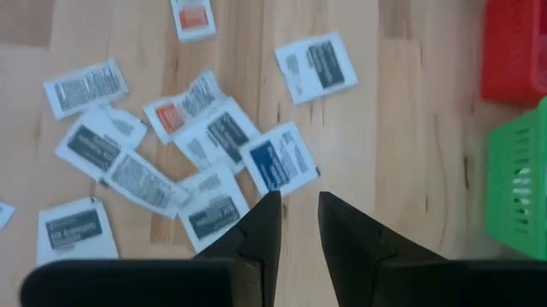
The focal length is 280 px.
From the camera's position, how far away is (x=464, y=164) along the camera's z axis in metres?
0.233

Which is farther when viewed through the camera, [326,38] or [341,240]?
[326,38]

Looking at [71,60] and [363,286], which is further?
[71,60]

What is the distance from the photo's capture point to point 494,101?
0.234 meters

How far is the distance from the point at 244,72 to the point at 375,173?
0.441 feet

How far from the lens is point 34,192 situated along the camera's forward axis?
20.5 cm

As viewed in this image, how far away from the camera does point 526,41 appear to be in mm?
188

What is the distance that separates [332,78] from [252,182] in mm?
107

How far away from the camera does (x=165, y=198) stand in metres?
0.210

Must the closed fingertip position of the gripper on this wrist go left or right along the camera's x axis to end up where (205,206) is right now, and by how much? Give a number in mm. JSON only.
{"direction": "left", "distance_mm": 63}

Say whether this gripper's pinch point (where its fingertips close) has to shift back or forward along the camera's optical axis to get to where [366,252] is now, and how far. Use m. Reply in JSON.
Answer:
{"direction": "back", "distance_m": 0.046}

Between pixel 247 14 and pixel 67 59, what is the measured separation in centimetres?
14.5

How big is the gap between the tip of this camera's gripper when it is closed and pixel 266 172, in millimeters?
111

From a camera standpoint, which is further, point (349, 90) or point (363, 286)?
point (349, 90)

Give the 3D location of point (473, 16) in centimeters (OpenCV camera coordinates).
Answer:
(17.6, -12.2, 24.3)

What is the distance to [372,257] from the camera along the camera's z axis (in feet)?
0.200

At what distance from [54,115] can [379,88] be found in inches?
10.16

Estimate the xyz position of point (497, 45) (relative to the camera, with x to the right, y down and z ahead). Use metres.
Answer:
(0.177, -0.086, 0.218)

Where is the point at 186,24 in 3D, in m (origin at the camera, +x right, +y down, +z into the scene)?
(-0.070, -0.105, 0.223)

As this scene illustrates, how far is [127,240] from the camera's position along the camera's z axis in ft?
0.683

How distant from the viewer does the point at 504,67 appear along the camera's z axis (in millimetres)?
208

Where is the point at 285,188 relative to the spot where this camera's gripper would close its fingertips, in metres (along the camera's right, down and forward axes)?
(-0.001, 0.009, 0.111)

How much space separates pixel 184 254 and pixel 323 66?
0.185m

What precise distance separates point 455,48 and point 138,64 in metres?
0.267

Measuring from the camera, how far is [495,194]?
0.217 metres
